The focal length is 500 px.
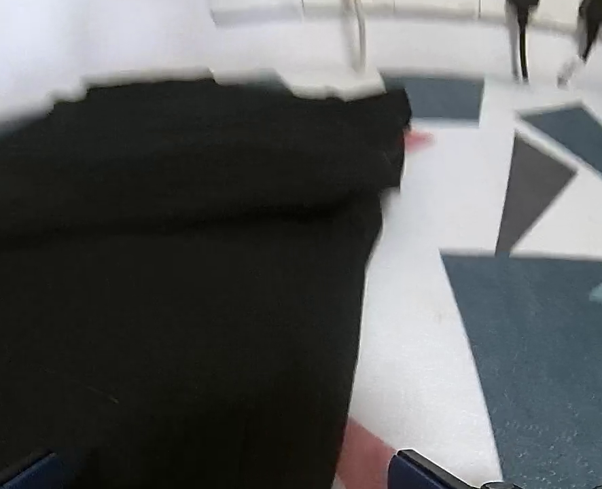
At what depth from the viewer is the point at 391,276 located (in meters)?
0.251

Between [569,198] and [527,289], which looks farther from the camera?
[569,198]

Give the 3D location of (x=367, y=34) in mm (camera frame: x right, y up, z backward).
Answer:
(69, 203, -463)

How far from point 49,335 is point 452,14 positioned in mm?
443

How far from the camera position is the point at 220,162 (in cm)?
30.3

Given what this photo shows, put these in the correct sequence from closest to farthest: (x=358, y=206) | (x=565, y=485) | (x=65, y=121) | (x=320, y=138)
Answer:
1. (x=565, y=485)
2. (x=358, y=206)
3. (x=320, y=138)
4. (x=65, y=121)

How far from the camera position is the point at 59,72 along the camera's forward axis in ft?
1.515

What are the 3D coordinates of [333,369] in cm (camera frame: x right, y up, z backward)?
(1.3, -4.9, -19.9)

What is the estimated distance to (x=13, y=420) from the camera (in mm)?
186

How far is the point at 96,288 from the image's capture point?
0.245m

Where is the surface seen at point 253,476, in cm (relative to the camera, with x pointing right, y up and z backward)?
(-1.6, -8.1, -16.6)

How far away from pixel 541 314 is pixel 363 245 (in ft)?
0.312

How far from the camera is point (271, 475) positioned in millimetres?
166

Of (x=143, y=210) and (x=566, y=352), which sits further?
(x=143, y=210)

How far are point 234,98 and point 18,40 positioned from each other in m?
0.242

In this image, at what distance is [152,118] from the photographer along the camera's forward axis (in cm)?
39.3

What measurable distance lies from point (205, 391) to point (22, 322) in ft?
0.364

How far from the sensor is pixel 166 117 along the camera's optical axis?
0.392 metres

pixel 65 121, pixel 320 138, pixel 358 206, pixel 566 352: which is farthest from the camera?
pixel 65 121

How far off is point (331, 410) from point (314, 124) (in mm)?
212

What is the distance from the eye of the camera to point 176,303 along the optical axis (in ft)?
0.760

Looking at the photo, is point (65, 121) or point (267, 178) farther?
point (65, 121)

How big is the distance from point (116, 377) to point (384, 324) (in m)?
0.119
